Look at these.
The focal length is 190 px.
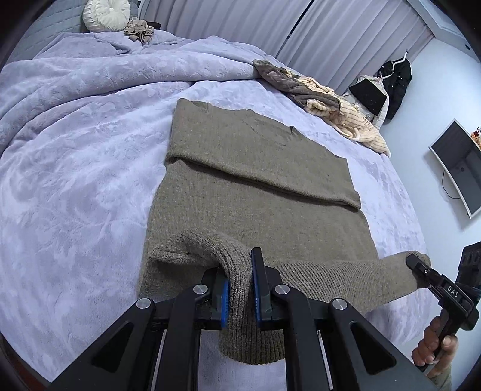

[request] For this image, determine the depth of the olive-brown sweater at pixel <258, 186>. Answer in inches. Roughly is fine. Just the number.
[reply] 11
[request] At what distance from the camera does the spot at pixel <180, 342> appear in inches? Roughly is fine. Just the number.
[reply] 2
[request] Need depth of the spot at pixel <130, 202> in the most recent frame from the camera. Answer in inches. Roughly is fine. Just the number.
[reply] 8
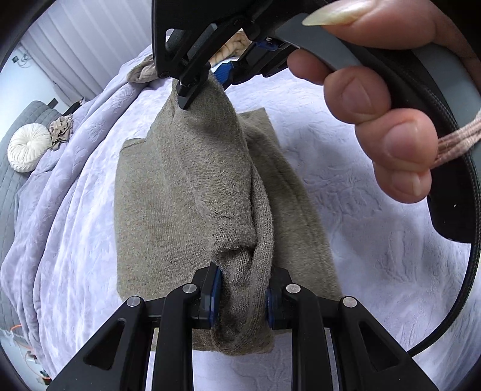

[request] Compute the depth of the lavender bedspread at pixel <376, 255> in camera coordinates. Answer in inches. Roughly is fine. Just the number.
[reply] 5
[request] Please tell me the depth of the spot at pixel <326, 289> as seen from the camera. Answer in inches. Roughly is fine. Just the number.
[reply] 4
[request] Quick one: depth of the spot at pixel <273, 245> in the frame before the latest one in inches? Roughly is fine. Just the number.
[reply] 9
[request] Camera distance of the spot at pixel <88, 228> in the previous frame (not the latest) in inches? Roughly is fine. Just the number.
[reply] 6
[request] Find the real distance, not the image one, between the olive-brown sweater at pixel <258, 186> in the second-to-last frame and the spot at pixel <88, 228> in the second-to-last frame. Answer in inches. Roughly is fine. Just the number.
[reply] 10
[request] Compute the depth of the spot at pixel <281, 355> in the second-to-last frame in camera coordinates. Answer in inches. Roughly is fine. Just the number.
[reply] 3
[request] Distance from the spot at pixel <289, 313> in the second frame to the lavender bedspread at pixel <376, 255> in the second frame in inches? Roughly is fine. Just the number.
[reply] 5
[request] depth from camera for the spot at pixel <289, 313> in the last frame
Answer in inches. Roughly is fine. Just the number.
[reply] 3
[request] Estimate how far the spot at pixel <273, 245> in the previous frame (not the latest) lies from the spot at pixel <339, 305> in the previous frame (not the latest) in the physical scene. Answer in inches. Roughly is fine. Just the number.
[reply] 7
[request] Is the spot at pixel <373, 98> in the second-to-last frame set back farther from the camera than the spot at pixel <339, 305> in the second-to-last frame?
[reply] yes
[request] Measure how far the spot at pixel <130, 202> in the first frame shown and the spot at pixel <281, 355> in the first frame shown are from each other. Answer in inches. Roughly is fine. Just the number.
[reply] 8
